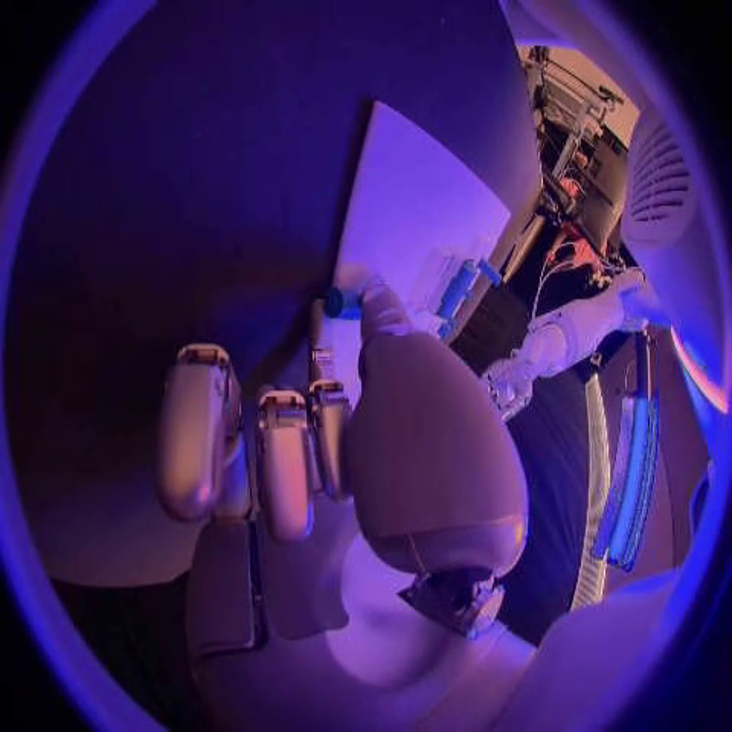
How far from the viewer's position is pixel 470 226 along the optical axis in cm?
19.3

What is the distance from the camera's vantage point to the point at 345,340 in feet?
0.536

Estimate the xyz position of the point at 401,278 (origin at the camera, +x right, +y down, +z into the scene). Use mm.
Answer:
(34, -58, 164)

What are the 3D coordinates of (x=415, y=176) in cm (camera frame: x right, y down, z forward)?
(3.4, -9.3, 10.4)

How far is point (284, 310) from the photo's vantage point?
0.359 feet

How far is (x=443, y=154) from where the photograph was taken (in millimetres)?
104

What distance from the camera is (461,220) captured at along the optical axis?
0.561 feet

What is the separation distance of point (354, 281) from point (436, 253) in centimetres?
10.1

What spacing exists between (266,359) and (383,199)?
0.340 ft

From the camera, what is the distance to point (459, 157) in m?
0.115

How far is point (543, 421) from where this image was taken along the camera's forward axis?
1.232 metres

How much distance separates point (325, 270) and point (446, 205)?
11.2 cm

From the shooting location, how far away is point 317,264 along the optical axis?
0.106 m

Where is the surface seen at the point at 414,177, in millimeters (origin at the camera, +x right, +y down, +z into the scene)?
(32, -91, 103)

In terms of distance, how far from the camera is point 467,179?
13.7 cm
